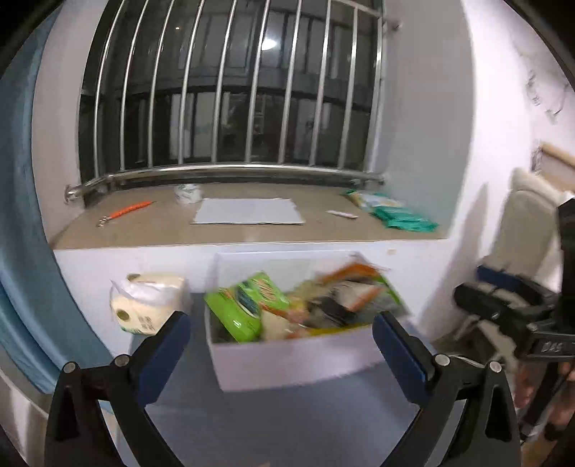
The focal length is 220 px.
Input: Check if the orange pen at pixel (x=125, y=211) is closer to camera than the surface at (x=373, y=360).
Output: no
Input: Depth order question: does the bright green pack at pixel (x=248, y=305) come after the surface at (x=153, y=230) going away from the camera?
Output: no
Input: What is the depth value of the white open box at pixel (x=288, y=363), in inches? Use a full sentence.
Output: The estimated depth of the white open box at pixel (x=288, y=363) from the camera is 9.8 inches.
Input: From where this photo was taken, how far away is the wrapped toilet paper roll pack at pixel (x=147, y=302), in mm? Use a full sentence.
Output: The depth of the wrapped toilet paper roll pack at pixel (x=147, y=302) is 296 millimetres.
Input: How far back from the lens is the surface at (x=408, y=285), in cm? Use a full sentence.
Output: From the viewpoint of this photo, the surface at (x=408, y=285) is 63.9 centimetres away.
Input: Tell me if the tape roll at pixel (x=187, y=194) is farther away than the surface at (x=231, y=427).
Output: yes
